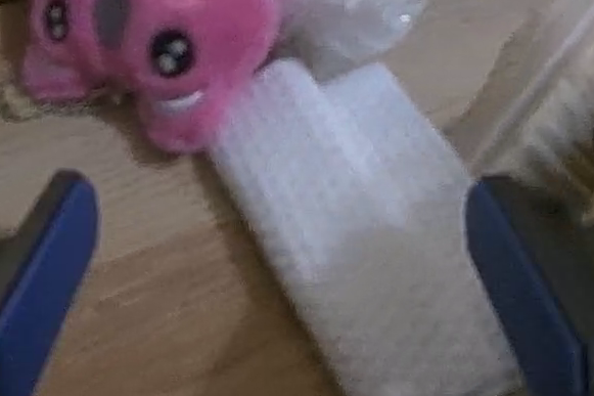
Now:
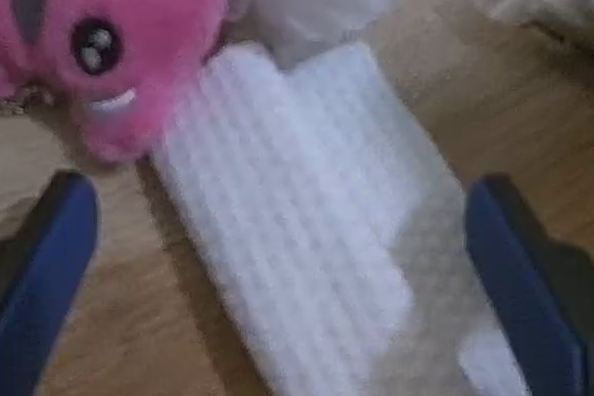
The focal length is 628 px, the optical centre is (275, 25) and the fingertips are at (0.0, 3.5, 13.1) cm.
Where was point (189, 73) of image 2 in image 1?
[244, 80]
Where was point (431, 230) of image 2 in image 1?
[450, 216]
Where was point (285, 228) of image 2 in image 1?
[326, 206]
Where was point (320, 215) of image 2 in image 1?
[355, 198]
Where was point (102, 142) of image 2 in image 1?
[169, 136]
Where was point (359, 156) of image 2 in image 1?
[385, 153]
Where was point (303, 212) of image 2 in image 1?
[340, 195]
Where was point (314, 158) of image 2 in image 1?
[349, 152]
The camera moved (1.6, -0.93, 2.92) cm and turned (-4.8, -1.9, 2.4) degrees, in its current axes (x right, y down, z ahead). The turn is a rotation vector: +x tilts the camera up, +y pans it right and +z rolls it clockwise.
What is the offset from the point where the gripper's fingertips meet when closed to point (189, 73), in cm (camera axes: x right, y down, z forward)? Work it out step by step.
Same point in image 1: (244, 80)
Lens distortion: small
Corrected for the turn = (244, 80) rotated by (4.8, 1.9, -2.4) degrees = (266, 28)
Disparity in x = 266 - 189 = 77 px
Pixels from centre = 266 - 275 = -9 px
Depth = (focal length × move right - pixels from centre × move ahead) / disparity = (628 × 1.6 - (-9) × 2.92) / 77 = (1004.8 - (-26.28)) / 77 = 1031.08 / 77 = 13.4 cm
Right of the camera = (x - centre x) × depth / focal length = (189 - 275) × 13.4 / 628 = -1.8 cm
Down from the camera = (y - centre y) × depth / focal length = (73 - 25) × 13.4 / 628 = 1.0 cm
From the fingertips = (right, down, depth) - fingertips = (-1.8, 1.0, 13.4) - (0.0, 3.5, 13.1) = (-1.8, -2.5, 0.3) cm
Between the fingers? no
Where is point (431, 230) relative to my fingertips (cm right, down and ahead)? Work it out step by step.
Same point in image 1: (450, 216)
Lens distortion: large, but it mostly cancels out here
Corrected for the turn = (450, 216) rotated by (4.8, 1.9, -2.4) degrees = (475, 154)
Disparity in y = 154 - 230 = -76 px
Pixels from centre = 154 - 25 = 129 px
Depth = (focal length × move down - pixels from centre × move ahead) / disparity = (628 × (-0.93) - 129 × 2.92) / (-76) = (-584.04 - 376.68) / (-76) = -960.72 / (-76) = 12.6 cm
Right of the camera ≈ 3.3 cm
Down from the camera ≈ 4.4 cm
From the fingertips = (right, down, depth) - fingertips = (3.3, 4.4, 12.6) - (0.0, 3.5, 13.1) = (3.3, 0.9, -0.5) cm
Between the fingers? maybe
